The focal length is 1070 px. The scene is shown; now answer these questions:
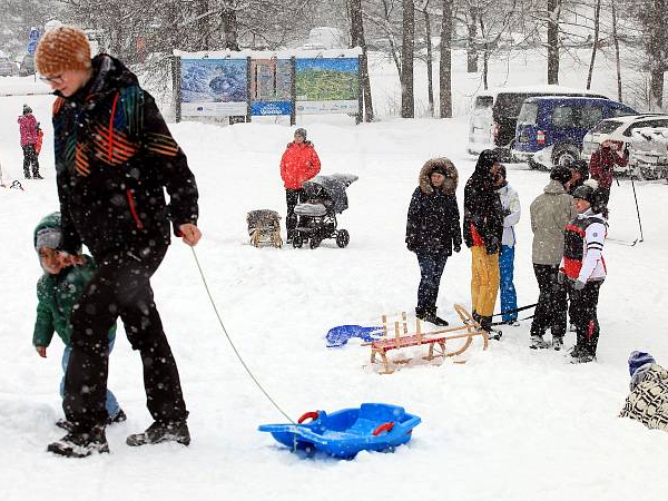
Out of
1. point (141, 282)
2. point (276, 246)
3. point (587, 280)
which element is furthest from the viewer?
point (276, 246)

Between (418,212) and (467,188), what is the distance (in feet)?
1.72

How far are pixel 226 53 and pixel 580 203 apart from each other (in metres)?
24.7

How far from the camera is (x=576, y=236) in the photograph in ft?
29.9

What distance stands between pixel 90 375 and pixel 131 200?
809 millimetres

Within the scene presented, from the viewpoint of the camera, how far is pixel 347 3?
42011 mm

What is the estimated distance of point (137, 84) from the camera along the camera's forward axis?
4749 millimetres

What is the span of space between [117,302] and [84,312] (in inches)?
5.9

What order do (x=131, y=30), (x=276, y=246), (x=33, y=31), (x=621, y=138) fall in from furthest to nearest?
(x=131, y=30) → (x=33, y=31) → (x=621, y=138) → (x=276, y=246)

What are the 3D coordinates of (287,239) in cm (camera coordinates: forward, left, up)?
(1533, 66, 15)

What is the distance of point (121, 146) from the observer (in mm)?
4712

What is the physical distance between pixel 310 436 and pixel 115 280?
48.4 inches

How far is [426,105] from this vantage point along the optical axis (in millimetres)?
49276

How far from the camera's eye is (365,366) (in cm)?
846

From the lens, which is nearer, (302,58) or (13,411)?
(13,411)

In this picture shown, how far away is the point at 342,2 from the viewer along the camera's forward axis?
60.8m

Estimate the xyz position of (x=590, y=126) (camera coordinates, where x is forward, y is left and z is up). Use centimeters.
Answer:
(2599, -626, 303)

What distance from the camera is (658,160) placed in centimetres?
2268

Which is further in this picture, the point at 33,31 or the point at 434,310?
the point at 33,31

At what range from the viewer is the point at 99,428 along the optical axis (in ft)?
16.1

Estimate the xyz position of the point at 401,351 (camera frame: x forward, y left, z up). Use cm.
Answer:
(903, -57, -85)

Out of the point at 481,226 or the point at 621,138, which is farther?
the point at 621,138

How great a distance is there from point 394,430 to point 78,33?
97.5 inches
